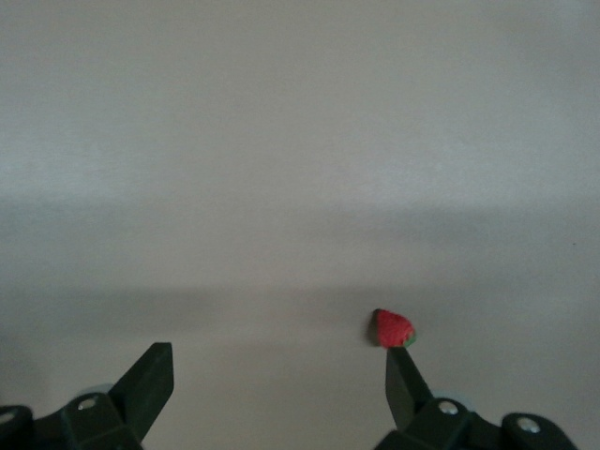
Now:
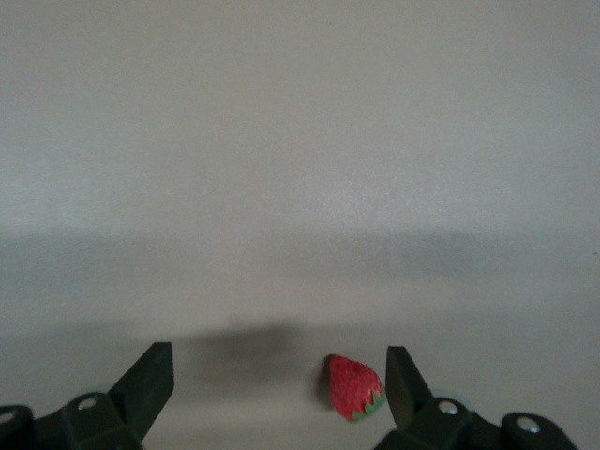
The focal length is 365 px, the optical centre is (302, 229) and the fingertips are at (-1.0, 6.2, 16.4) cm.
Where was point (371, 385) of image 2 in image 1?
[407, 329]
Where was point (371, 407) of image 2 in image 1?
[407, 342]
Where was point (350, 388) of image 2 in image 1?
[392, 330]
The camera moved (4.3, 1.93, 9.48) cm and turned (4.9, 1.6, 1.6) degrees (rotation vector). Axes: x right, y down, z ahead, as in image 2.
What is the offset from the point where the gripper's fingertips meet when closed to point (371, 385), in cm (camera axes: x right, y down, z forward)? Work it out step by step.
Same point in image 1: (407, 329)
Lens distortion: small
Without the rotation = (407, 329) rotated by (-4.9, -1.6, -1.6) degrees = (402, 360)
Parallax in x = 402 - 371 = 31 px
Pixels from centre = 402 - 302 = 100 px
Depth = (focal length * move right - pixels from centre * move ahead) / parallax = (365 * 4.3 - 100 * 9.48) / 31 = (1569.5 - 948) / 31 = 621.5 / 31 = 20.0 cm
Right of the camera = (x - centre x) * depth / focal length = (371 - 302) * 20.0 / 365 = 3.8 cm
Down from the camera = (y - centre y) * depth / focal length = (385 - 229) * 20.0 / 365 = 8.5 cm
From the fingertips = (right, down, depth) - fingertips = (3.8, 8.5, 20.0) - (-1.0, 6.2, 16.4) = (4.8, 2.3, 3.6) cm
Would the fingertips close on that exact spot? no
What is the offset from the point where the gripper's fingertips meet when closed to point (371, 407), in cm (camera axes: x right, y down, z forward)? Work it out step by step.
Same point in image 1: (407, 342)
Lens distortion: small
Without the rotation = (407, 342) rotated by (-4.9, -1.6, -1.6) degrees = (403, 373)
Parallax in y = 373 - 407 = -34 px
Pixels from centre = 373 - 229 = 144 px
Depth = (focal length * move down - pixels from centre * move ahead) / parallax = (365 * 1.93 - 144 * 9.48) / (-34) = (704.45 - 1365.12) / (-34) = -660.67 / (-34) = 19.4 cm
Right of the camera = (x - centre x) * depth / focal length = (371 - 302) * 19.4 / 365 = 3.7 cm
Down from the camera = (y - centre y) * depth / focal length = (407 - 229) * 19.4 / 365 = 9.5 cm
From the fingertips = (right, down, depth) - fingertips = (3.7, 9.5, 19.4) - (-1.0, 6.2, 16.4) = (4.7, 3.3, 3.0) cm
Would the fingertips close on that exact spot? no
